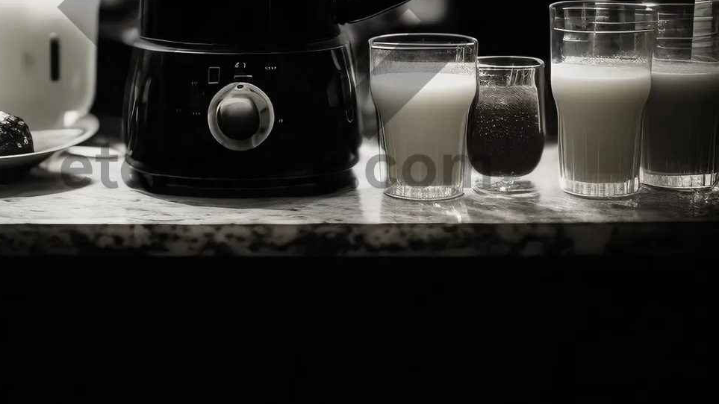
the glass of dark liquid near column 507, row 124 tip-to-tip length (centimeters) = 10
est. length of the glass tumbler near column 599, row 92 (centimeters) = 14
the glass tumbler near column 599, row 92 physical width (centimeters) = 7
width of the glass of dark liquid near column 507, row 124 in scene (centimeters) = 5
